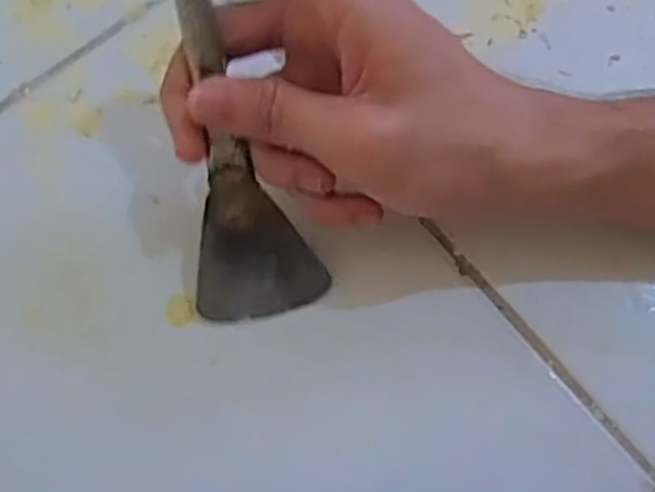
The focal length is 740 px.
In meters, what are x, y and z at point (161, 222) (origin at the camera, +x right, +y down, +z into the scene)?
(-0.069, -0.009, 0.320)

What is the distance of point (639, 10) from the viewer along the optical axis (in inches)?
13.15

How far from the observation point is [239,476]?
0.29 m

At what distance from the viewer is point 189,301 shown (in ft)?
1.00

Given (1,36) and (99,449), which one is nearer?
(99,449)

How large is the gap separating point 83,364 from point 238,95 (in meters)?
0.13

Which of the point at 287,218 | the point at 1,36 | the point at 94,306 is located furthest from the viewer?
the point at 1,36

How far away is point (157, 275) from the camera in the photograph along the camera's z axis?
1.027ft

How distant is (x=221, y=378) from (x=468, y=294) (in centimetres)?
10.5

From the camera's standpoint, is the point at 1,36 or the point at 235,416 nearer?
the point at 235,416

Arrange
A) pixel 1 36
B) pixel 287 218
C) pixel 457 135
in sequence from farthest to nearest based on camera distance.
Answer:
pixel 1 36 → pixel 287 218 → pixel 457 135

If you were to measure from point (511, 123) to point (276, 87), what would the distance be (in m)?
0.08

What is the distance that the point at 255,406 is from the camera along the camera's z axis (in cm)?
29.8

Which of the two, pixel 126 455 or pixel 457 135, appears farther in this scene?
pixel 126 455

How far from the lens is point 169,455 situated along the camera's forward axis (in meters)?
0.29

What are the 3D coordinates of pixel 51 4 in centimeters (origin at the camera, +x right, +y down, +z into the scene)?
(-12.4, -10.8, 35.9)

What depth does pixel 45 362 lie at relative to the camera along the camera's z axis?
0.31 metres

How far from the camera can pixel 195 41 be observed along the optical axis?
0.26 metres

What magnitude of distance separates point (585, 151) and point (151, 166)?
0.18 meters

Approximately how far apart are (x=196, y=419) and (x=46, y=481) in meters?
0.06

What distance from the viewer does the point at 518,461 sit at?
11.18 inches

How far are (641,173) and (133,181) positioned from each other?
20.3cm

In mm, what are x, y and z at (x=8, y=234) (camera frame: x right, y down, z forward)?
(-133, -4, 324)
